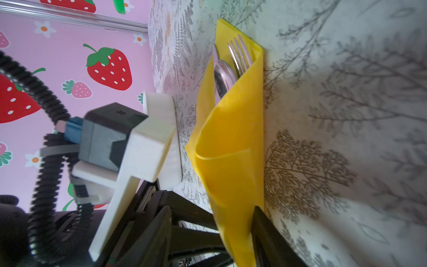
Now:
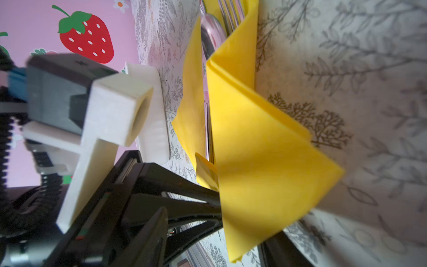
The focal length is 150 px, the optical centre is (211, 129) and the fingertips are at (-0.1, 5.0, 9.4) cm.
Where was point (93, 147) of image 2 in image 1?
[126, 183]
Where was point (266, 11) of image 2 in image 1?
[272, 61]
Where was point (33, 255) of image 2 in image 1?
out of view
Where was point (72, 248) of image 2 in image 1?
out of view
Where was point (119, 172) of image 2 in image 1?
[140, 200]
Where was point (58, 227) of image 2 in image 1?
[89, 254]
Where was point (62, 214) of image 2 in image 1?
[94, 242]
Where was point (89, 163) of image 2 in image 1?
[122, 197]
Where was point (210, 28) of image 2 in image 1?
[223, 73]
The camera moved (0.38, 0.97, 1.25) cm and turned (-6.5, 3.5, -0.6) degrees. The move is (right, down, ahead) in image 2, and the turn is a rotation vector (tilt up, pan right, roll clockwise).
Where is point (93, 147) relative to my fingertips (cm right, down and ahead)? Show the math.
Match in image 1: (126, 183)
Lens distortion: small
Without the rotation = (126, 183) rotated by (6.5, -3.5, 0.6) degrees = (116, 165)
Parallax in x = 116 - 93 = 23 px
Pixels from centre = 116 - 211 = -95 px
Depth = (focal length × move right - pixels from centre × move ahead) / parallax = (150 × 0.38 - (-95) × 1.25) / 23 = (57 - (-118.75)) / 23 = 175.75 / 23 = 7.6 cm
Right of the camera = (x - centre x) × depth / focal length = (93 - 211) × 7.6 / 150 = -6.0 cm
Down from the camera = (y - centre y) × depth / focal length = (147 - 129) × 7.6 / 150 = 0.9 cm
From the fingertips = (right, down, depth) - fingertips = (-6.0, 0.9, 7.6) - (-0.1, 5.0, 9.4) = (-5.9, -4.1, -1.8) cm
Between the fingers? no
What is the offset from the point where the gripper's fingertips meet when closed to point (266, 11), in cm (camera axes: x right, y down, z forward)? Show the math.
Match in image 1: (272, 61)
Lens distortion: small
Without the rotation = (272, 61) rotated by (6.5, -3.5, 0.6) degrees = (266, 42)
Parallax in y = 42 - 11 = 31 px
Pixels from centre = 42 - 129 = -87 px
Depth = (focal length × move down - pixels from centre × move ahead) / parallax = (150 × 0.97 - (-87) × 1.25) / 31 = (145.5 - (-108.75)) / 31 = 254.25 / 31 = 8.2 cm
Right of the camera ≈ 3.1 cm
Down from the camera ≈ -6.1 cm
From the fingertips = (right, down, depth) - fingertips = (3.1, -6.1, 8.2) - (-0.1, 5.0, 9.4) = (3.2, -11.1, -1.2) cm
Between the fingers? no
